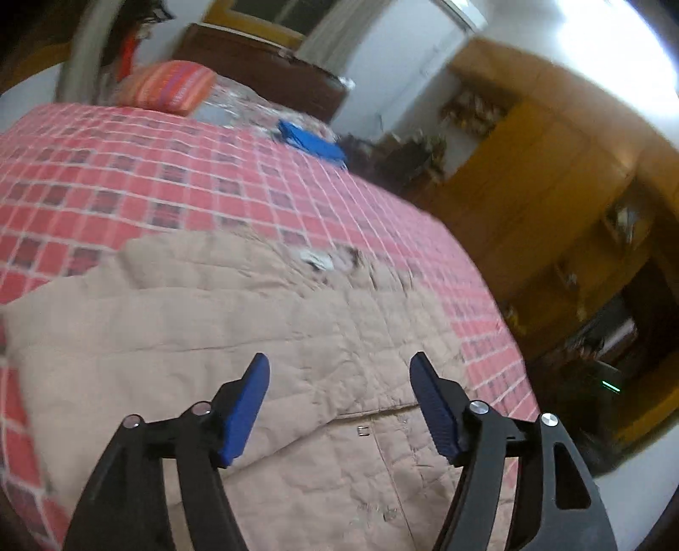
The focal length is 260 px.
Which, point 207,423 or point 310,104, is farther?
point 310,104

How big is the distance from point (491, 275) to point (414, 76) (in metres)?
2.263

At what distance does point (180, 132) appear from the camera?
15.17 inches

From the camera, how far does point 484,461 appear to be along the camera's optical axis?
50mm

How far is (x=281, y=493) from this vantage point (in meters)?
0.154

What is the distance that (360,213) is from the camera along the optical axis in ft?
1.827

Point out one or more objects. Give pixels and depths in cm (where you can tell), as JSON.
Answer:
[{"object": "dark wooden headboard", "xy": [263, 64]}, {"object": "orange striped pillow", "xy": [168, 87]}, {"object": "beige quilted jacket", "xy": [238, 335], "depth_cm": 22.7}, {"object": "red checked bedspread", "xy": [178, 182], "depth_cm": 30.6}]

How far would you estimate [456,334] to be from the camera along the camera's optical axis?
1.522ft

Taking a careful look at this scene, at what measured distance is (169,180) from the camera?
0.297m

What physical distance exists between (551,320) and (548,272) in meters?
0.346

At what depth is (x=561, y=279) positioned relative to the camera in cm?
116.5

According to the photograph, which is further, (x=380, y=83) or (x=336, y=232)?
(x=380, y=83)

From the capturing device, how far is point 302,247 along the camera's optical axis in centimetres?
36.7

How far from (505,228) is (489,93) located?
1615mm

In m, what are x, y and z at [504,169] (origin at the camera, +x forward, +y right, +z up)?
(1.471, 1.203, 0.855)

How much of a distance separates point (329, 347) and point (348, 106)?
2.772 meters

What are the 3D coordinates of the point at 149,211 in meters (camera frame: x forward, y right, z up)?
(0.249, -0.236, 0.093)

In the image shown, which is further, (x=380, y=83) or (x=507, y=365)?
(x=380, y=83)
